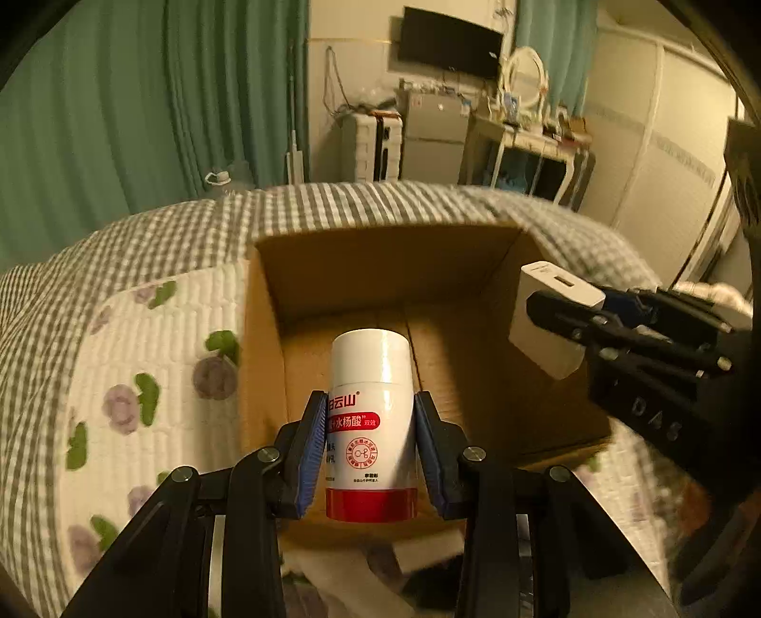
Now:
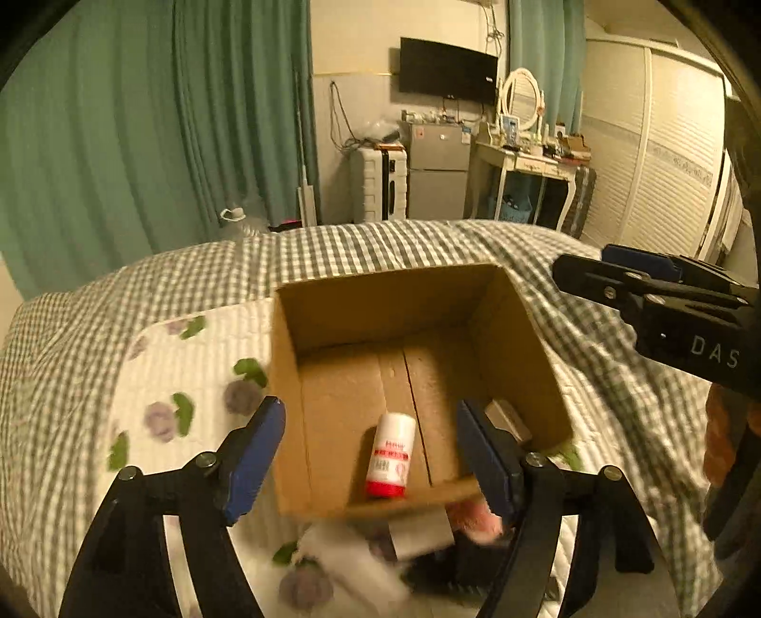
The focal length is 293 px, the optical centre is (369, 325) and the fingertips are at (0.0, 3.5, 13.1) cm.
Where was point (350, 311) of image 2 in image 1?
[347, 272]
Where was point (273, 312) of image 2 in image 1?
[251, 272]
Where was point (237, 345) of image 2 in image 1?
[211, 315]
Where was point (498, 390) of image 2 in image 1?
[517, 372]
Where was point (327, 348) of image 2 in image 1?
[317, 317]
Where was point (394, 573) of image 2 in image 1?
[394, 588]
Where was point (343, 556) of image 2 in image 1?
[336, 571]
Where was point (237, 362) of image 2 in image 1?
[210, 336]
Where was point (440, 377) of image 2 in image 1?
[448, 354]
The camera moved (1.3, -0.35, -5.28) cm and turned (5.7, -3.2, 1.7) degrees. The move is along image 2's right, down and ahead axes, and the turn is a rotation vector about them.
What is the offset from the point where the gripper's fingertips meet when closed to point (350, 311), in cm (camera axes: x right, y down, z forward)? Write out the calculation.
Same point in image 1: (347, 272)
Lens distortion: small
With the camera's turn undone = (347, 272) rotated by (-5.7, 3.2, -1.7) degrees = (362, 302)
Disparity in x = 362 - 350 = 12 px
Pixels from centre = 362 - 369 = -7 px
Depth = (focal length * move right - pixels from centre * move ahead) / disparity = (293 * 1.3 - (-7) * (-5.28)) / 12 = (380.9 - 36.96) / 12 = 343.94 / 12 = 28.7 cm
Right of the camera = (x - centre x) * depth / focal length = (350 - 369) * 28.7 / 293 = -1.9 cm
Down from the camera = (y - centre y) * depth / focal length = (311 - 325) * 28.7 / 293 = -1.4 cm
From the fingertips = (right, down, depth) - fingertips = (-1.9, -1.4, 28.7) - (0.0, 3.5, 13.1) = (-1.9, -4.9, 15.6) cm
Between the fingers? no
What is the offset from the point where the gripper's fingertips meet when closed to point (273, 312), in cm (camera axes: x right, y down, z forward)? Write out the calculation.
Same point in image 1: (251, 272)
Lens distortion: small
With the camera's turn undone = (251, 272) rotated by (-5.7, 3.2, -1.7) degrees = (270, 306)
Disparity in y = 306 - 312 = -6 px, too small to triangulate
Depth ~ 22.4 cm
Right of the camera ~ -7.6 cm
Down from the camera ~ -1.0 cm
From the fingertips = (right, down, depth) - fingertips = (-7.6, -1.0, 22.4) - (0.0, 3.5, 13.1) = (-7.6, -4.5, 9.3) cm
Between the fingers? no
